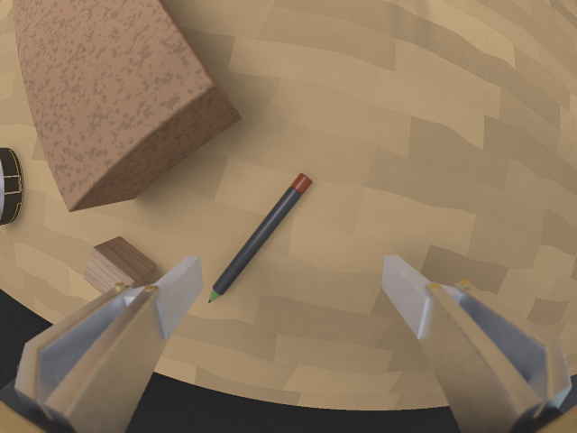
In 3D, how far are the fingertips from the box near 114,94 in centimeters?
13.1 centimetres

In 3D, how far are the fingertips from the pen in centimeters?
5.0 centimetres

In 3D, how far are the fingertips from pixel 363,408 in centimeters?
20.0 centimetres

